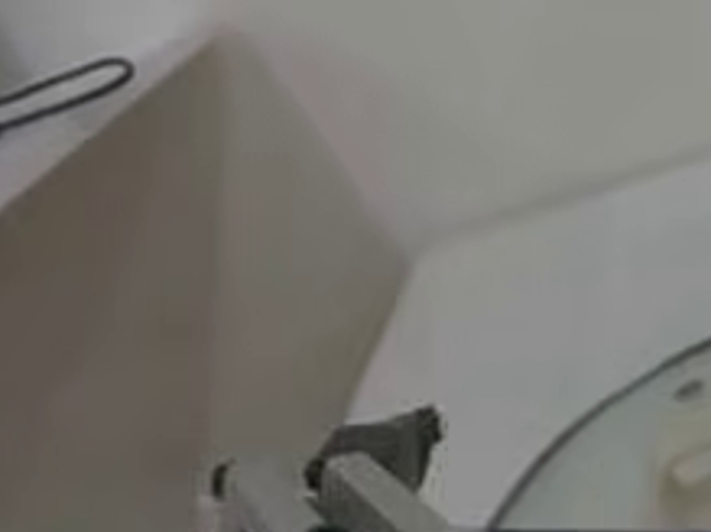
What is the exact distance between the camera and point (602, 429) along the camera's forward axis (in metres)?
0.47

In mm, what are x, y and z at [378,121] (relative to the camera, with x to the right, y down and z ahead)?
(17, -97, 726)

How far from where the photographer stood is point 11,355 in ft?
2.96

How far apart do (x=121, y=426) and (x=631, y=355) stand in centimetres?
50.8

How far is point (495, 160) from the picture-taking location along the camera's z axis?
0.72 metres

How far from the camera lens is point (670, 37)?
2.096 ft

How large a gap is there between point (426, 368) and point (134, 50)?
308mm

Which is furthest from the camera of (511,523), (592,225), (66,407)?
(66,407)

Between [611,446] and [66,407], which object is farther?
[66,407]

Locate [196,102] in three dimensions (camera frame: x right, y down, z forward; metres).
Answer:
(-0.102, -0.111, 0.754)

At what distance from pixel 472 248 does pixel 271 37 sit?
0.624ft

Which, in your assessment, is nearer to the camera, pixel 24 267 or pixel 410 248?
pixel 410 248

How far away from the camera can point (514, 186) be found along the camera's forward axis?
0.72 m

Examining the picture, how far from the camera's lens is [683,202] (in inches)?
24.54

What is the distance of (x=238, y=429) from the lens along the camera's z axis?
0.89 m

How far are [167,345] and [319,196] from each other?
0.18 meters

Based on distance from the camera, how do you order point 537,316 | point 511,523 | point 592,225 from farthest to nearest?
point 592,225 > point 537,316 > point 511,523

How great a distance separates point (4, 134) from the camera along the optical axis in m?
0.61

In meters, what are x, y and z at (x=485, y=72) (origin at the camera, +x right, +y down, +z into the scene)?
(0.084, -0.125, 0.688)

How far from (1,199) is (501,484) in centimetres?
26.2

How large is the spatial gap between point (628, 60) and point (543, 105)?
0.06 m

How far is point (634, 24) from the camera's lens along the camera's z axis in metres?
0.64

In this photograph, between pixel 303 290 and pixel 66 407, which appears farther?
pixel 66 407
